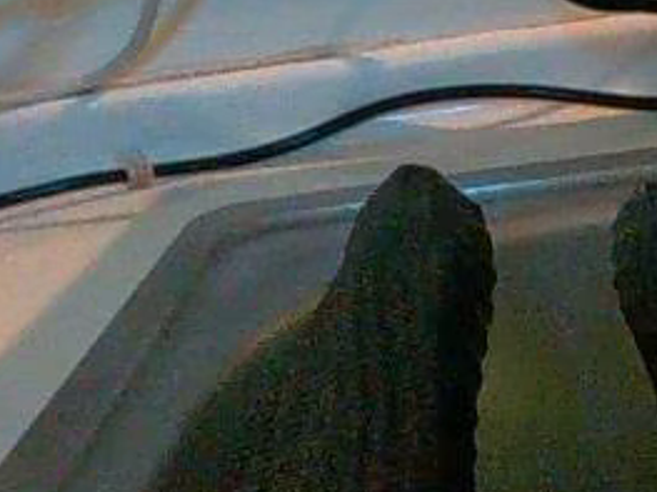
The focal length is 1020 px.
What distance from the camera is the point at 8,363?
0.31m

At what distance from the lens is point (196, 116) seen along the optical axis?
42.2cm

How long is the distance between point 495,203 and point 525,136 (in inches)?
2.26

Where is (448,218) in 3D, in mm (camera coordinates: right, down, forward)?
(12, -3, 98)

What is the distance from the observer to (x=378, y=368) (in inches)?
2.86

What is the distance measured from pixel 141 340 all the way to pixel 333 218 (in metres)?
0.08

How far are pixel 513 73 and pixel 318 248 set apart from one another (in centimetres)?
11.8

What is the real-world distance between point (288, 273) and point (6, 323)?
0.09m

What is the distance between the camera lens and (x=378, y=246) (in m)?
0.09

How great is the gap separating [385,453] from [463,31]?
349 millimetres

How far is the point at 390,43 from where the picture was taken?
1.332ft

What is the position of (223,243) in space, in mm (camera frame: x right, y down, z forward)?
(-34, -2, 349)

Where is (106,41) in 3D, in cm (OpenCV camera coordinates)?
(-8.9, -8.4, 42.1)

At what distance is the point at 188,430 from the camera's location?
262mm

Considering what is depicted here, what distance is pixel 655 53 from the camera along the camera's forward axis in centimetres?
37.3

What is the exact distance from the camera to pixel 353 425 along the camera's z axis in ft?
0.22

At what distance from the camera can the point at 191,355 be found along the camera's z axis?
0.948 feet
